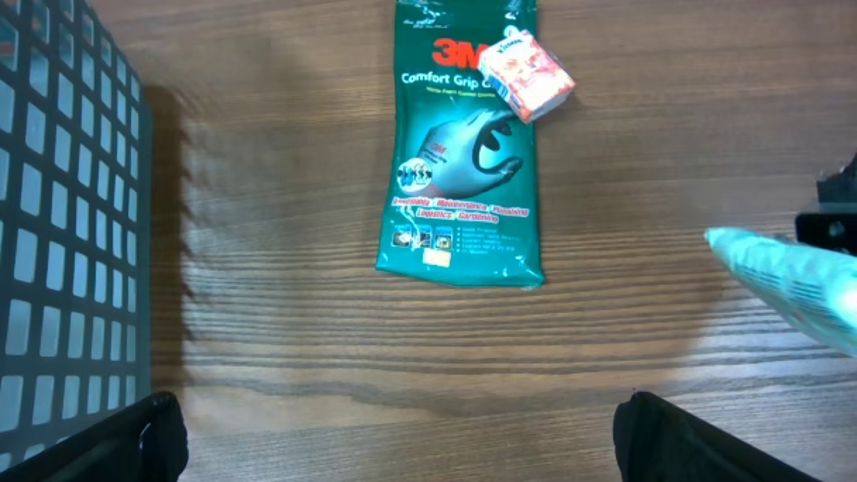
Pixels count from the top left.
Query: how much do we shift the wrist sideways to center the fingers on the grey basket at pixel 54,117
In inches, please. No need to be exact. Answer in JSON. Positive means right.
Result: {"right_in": -8}
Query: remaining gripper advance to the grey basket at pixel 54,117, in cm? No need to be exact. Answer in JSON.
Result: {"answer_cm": 20}
